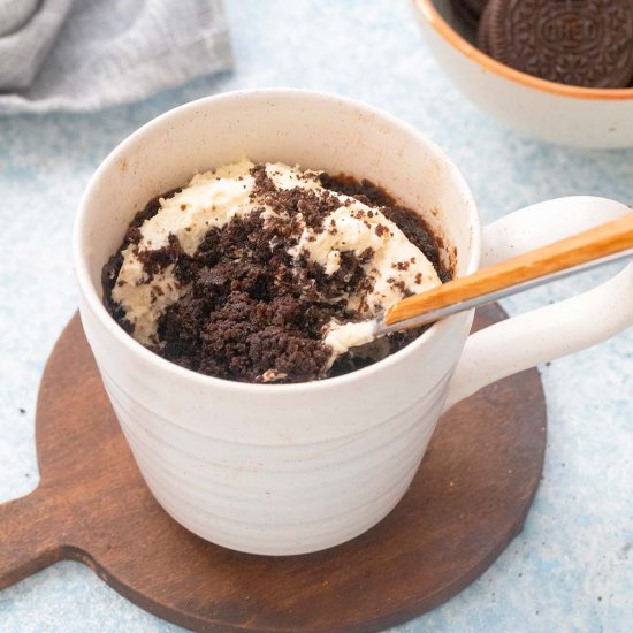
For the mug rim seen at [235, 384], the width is 0.09m.
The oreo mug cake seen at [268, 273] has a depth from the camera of 0.36m.
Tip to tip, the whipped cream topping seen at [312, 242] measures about 0.08m.
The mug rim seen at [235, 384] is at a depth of 0.31m.
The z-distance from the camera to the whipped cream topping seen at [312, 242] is 0.36m.
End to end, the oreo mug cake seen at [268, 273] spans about 0.08m.
